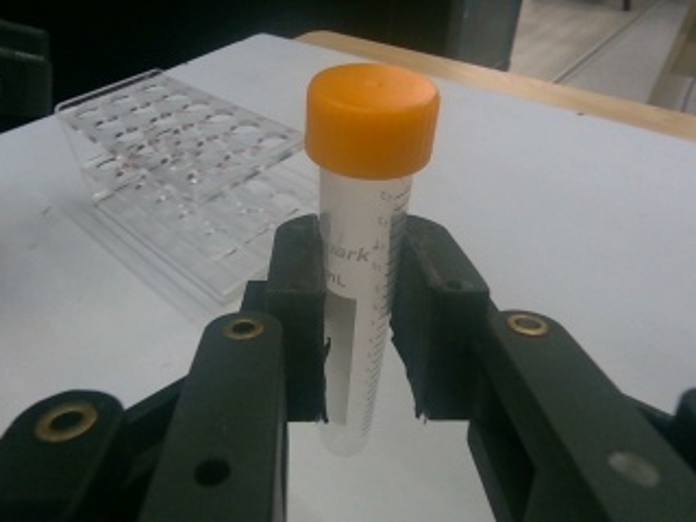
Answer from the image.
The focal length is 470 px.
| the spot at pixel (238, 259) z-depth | 0.28m |
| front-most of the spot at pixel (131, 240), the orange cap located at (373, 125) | the orange cap located at (373, 125) |
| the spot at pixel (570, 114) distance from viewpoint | 0.43m |
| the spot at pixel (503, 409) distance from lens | 0.07m |
